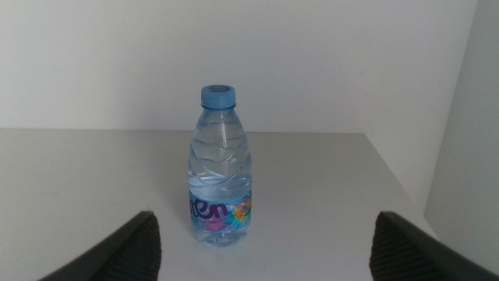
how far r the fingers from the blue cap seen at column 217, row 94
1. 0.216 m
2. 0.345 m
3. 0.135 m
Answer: 1.
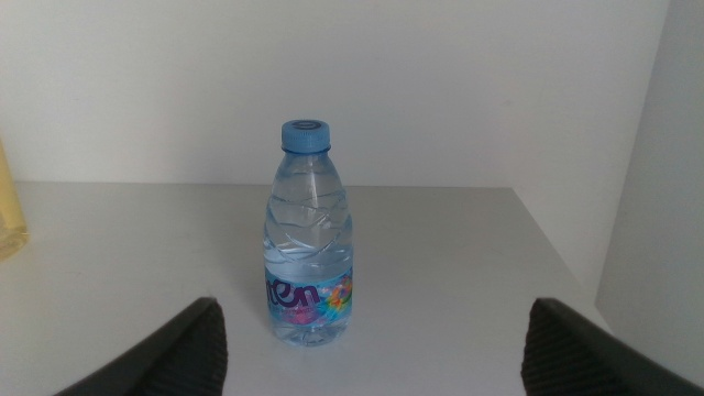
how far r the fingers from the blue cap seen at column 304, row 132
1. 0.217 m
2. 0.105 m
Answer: 1.
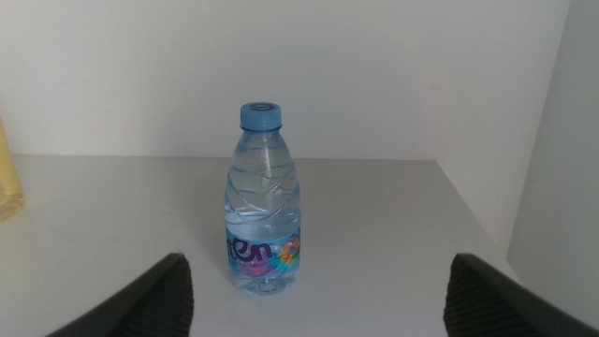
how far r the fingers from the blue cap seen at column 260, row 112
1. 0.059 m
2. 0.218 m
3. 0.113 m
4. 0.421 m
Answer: 2.
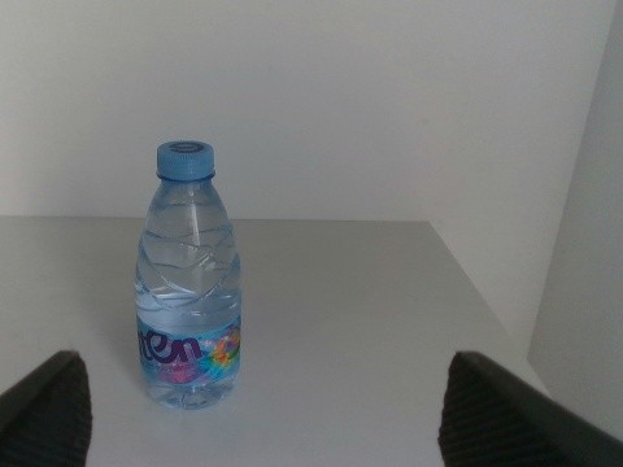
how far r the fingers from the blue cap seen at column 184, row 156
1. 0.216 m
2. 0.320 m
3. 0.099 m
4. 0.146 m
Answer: 1.
